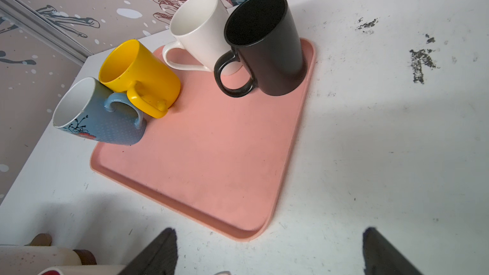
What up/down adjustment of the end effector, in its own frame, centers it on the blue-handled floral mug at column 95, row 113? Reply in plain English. The gripper's vertical error to the blue-handled floral mug at column 95, row 113, expressed in its own frame, is 0.049 m down.
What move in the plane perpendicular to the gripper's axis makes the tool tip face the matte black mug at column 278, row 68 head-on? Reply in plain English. Move the gripper 0.013 m to the right and 0.017 m up.
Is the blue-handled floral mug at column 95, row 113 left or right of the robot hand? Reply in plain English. Left, no doubt.
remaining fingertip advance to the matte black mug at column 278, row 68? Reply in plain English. Roughly 0.198 m.
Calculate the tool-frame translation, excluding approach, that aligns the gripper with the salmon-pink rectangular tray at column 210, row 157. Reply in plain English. The in-plane displacement from the gripper axis to the salmon-pink rectangular tray at column 210, row 157 amounts to 0.082 m to the left and 0.101 m down.
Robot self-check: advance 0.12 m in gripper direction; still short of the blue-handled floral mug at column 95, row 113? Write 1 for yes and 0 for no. 1
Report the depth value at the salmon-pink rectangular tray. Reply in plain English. Somewhere near 0.307 m.
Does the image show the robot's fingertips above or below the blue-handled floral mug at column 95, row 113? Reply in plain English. The robot's fingertips appear below the blue-handled floral mug at column 95, row 113 in the image.
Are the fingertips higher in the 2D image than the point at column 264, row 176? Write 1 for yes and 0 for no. 0.
